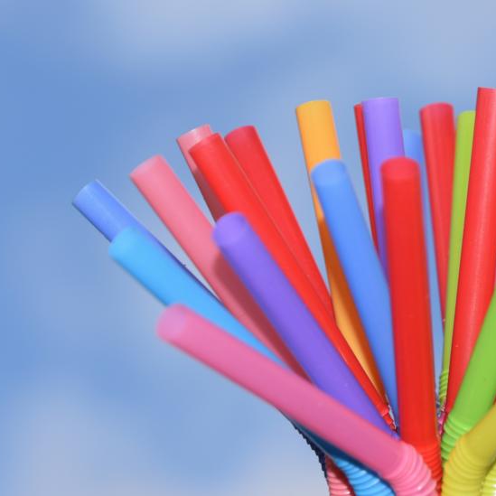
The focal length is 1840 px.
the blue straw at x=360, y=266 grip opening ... 0.6 centimetres
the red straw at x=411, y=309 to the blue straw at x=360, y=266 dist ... 1.3 centimetres
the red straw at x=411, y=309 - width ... 0.5 centimetres
